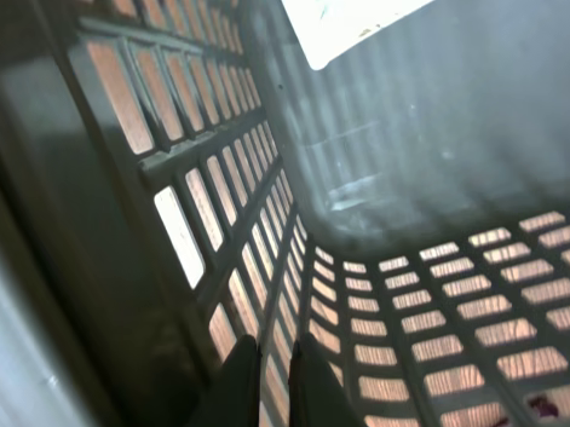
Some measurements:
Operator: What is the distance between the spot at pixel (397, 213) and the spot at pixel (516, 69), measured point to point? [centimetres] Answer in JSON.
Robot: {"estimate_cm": 13.1}
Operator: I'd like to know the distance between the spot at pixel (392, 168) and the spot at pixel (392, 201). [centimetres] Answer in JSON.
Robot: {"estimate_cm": 2.7}
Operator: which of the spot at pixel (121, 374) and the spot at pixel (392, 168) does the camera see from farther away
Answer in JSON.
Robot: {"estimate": "spot at pixel (392, 168)"}
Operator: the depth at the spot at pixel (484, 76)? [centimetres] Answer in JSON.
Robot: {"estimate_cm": 28.6}
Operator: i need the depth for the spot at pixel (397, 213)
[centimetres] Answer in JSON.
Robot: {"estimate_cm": 32.3}
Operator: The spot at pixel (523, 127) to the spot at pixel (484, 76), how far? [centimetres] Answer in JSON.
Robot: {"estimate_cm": 4.9}
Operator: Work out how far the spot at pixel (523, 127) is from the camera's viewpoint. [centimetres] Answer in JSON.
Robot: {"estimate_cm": 29.6}
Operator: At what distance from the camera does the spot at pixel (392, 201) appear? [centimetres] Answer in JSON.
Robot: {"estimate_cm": 32.1}
